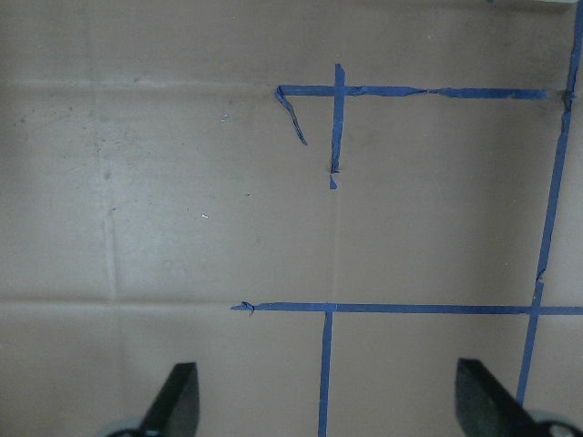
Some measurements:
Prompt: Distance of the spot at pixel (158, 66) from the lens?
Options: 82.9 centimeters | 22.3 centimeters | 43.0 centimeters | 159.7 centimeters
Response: 43.0 centimeters

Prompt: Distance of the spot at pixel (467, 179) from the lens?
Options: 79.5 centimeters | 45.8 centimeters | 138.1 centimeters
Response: 45.8 centimeters

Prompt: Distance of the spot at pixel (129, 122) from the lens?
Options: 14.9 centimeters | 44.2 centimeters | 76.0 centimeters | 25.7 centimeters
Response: 44.2 centimeters

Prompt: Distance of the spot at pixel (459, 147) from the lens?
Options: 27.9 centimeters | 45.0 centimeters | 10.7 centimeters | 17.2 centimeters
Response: 45.0 centimeters

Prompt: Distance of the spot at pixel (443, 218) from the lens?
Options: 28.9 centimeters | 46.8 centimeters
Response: 46.8 centimeters

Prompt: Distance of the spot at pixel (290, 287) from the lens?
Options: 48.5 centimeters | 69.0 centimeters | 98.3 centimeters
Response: 48.5 centimeters

